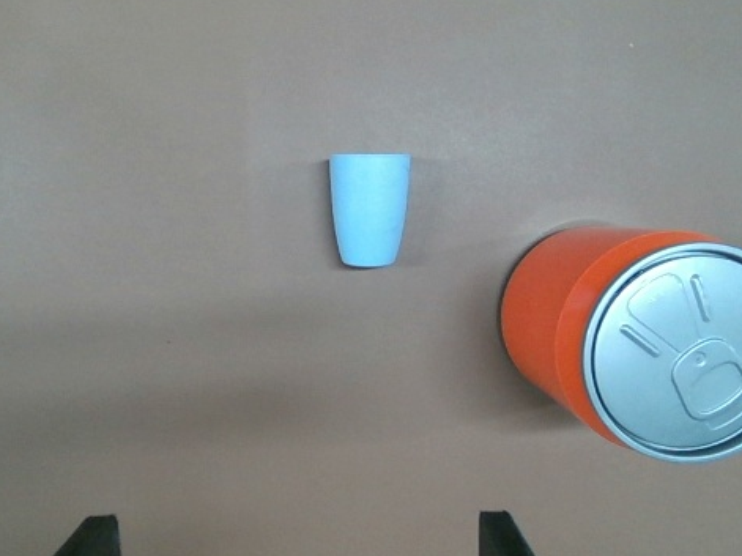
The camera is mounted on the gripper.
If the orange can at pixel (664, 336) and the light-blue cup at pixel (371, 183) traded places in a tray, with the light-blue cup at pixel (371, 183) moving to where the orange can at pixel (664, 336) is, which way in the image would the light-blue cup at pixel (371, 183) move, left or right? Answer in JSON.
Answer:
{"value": "right"}
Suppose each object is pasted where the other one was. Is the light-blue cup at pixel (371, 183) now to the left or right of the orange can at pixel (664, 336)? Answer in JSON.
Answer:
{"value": "right"}
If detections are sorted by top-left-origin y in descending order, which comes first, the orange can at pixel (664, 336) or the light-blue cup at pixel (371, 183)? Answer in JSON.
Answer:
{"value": "the orange can"}
